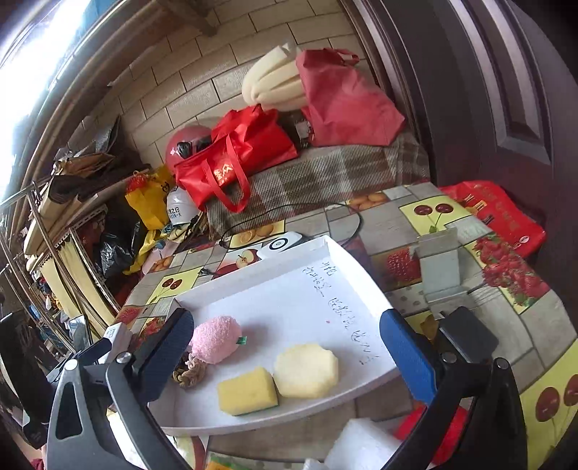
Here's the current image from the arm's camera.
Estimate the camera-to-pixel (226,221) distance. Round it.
75 centimeters.
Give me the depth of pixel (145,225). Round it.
89 centimeters.
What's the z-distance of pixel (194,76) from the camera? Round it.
73 centimeters.
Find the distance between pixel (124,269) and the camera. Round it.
92 centimeters.
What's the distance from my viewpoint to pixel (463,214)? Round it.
31 centimeters.
